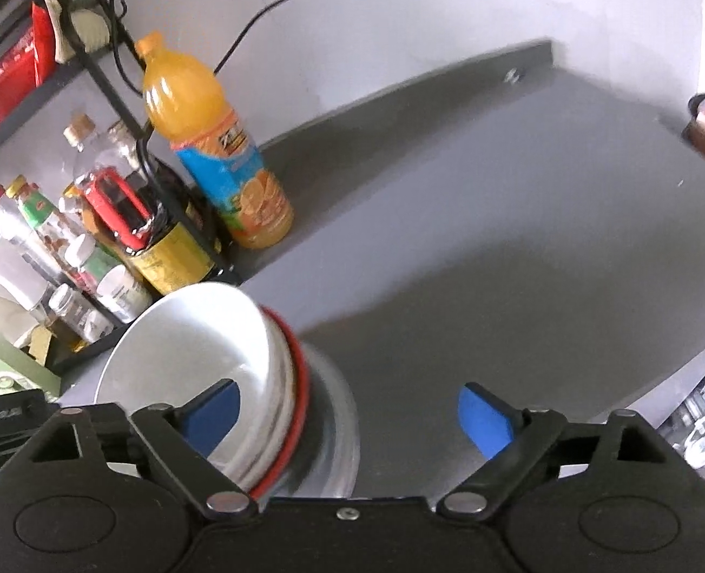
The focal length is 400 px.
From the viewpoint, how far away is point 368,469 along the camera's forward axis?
28.5 cm

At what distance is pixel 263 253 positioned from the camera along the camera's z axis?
0.478m

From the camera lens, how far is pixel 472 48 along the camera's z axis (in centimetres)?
52.4

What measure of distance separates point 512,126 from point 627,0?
0.452m

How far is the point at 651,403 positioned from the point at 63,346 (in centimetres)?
74.3

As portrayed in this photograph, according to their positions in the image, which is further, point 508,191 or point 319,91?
point 319,91

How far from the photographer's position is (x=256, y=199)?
431mm

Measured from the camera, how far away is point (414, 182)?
46.2cm

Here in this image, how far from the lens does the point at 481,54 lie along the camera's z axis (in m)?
0.532

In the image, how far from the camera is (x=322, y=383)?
0.278 metres

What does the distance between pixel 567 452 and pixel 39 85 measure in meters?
0.446

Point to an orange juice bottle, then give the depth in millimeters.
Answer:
(215, 149), 373 millimeters

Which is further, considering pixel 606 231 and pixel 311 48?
pixel 311 48

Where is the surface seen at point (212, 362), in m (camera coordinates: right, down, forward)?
(-0.103, 0.056, 0.277)

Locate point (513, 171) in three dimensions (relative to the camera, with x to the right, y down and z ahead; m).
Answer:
(0.184, -0.132, 0.420)

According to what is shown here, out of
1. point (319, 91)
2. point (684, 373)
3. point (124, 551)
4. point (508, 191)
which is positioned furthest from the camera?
point (319, 91)

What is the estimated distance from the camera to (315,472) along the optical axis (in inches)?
9.44

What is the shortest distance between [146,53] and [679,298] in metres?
0.540
